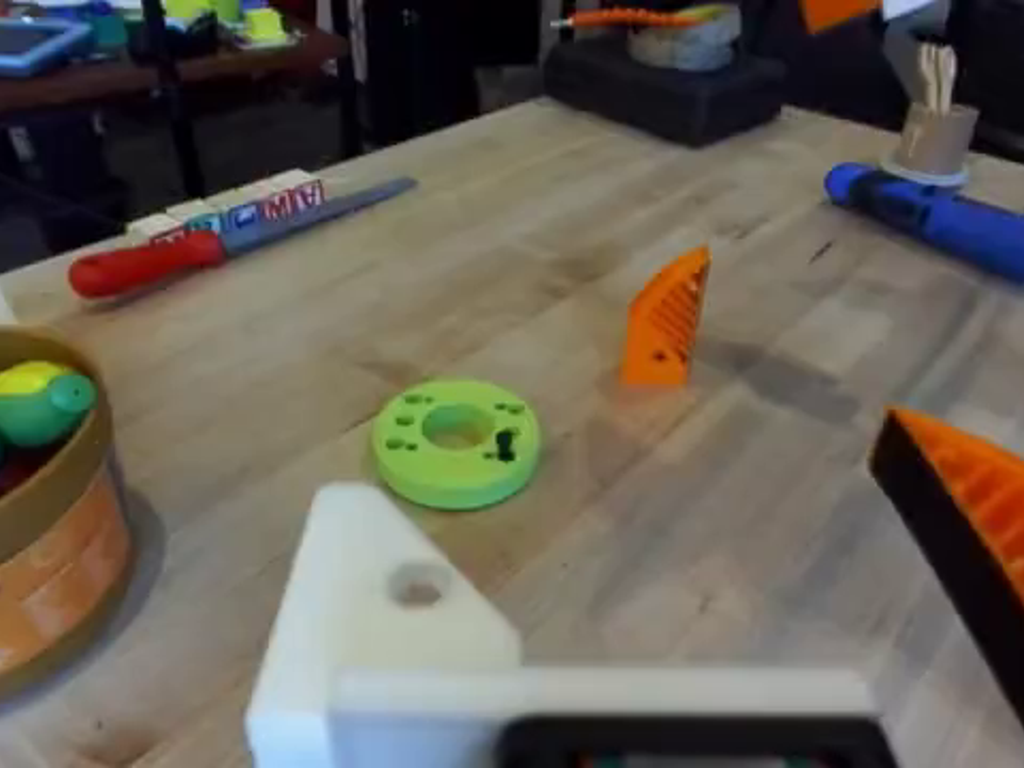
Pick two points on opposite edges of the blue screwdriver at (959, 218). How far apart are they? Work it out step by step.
Actual size ≈ 4.4 cm
Edge pixels: (948, 253), (966, 198)
Size in the image = sqrt((966 - 948)^2 + (253 - 198)^2) = 58 px
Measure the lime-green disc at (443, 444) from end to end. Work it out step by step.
Actual size ≈ 8.6 cm
Edge pixels: (374, 444), (540, 444)
Size in the image = 540 - 374 = 166 px
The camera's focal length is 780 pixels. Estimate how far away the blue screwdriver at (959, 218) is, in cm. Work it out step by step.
Distance = focal length * actual size / size in the image = 780 * 4.4 / 58 = 59.2 cm
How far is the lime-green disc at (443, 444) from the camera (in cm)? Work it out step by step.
Distance = focal length * actual size / size in the image = 780 * 8.6 / 166 = 40.4 cm
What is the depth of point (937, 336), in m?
0.538
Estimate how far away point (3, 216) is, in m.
2.573
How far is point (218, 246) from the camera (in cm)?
57.1
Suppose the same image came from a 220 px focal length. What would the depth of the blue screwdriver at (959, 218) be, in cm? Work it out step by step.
Distance = focal length * actual size / size in the image = 220 * 4.4 / 58 = 16.7 cm
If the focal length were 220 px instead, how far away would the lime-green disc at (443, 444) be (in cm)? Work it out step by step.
Distance = focal length * actual size / size in the image = 220 * 8.6 / 166 = 11.4 cm
